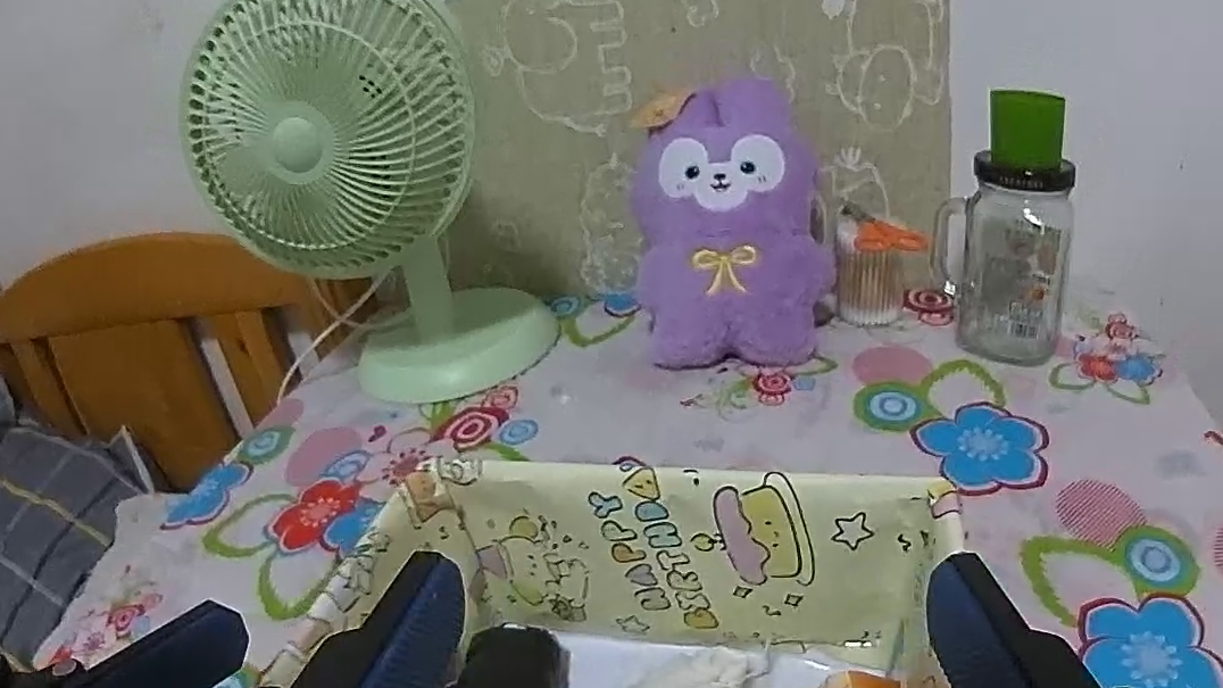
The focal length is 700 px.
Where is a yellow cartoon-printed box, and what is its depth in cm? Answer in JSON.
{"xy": [700, 565], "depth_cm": 24.4}
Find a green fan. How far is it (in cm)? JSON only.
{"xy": [337, 144], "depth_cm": 35.6}
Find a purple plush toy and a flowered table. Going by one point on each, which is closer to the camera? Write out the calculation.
Purple plush toy: pixel (729, 224), depth ≈ 46.6 cm
Flowered table: pixel (1132, 508), depth ≈ 31.9 cm
Depths: 31.9 < 46.6
Answer: flowered table
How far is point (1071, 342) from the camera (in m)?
0.48
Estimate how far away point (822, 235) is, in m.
0.51
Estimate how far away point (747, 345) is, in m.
0.48
